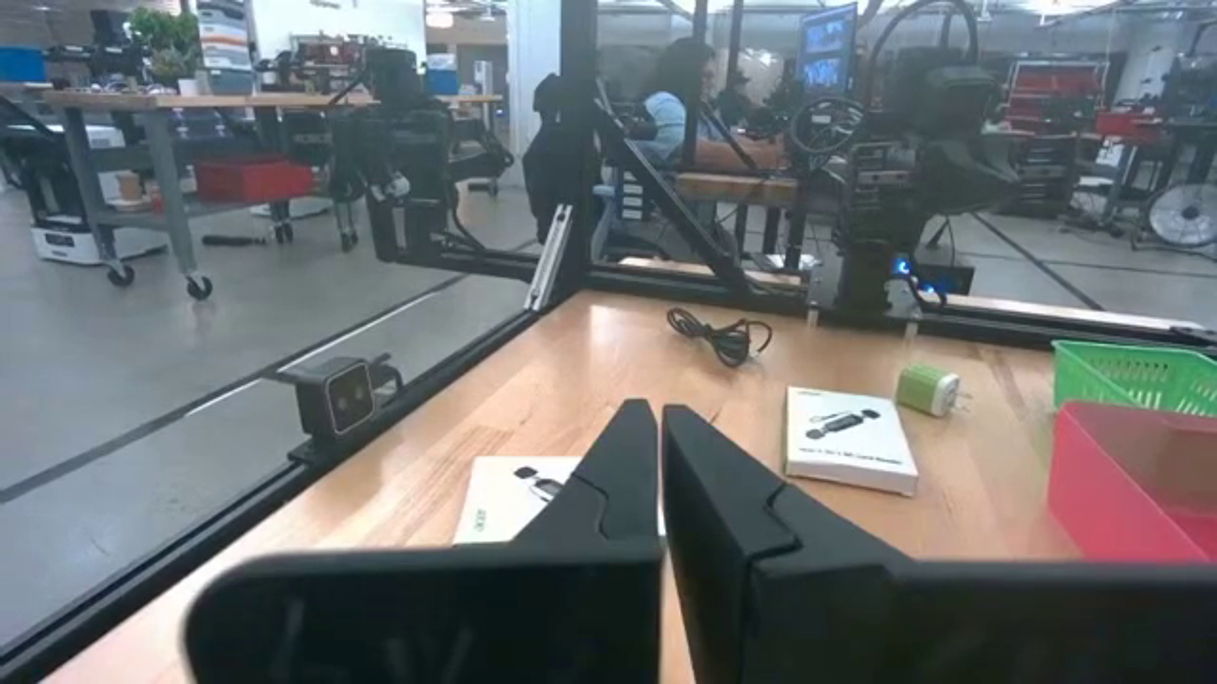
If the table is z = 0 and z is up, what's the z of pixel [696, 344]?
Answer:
It's 0.0 centimetres up.
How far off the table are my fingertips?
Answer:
I'd estimate 18.3 centimetres.
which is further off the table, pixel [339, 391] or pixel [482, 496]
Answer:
Pixel [339, 391] is higher.
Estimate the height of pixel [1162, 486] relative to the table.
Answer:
It's 1.9 centimetres up.
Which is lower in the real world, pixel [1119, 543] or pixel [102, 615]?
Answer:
It's pixel [102, 615].
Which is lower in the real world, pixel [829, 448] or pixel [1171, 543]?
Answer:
Pixel [829, 448] is lower.
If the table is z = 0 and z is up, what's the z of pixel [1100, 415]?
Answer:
It's 6.2 centimetres up.
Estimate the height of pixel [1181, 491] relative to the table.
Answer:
It's 1.8 centimetres up.
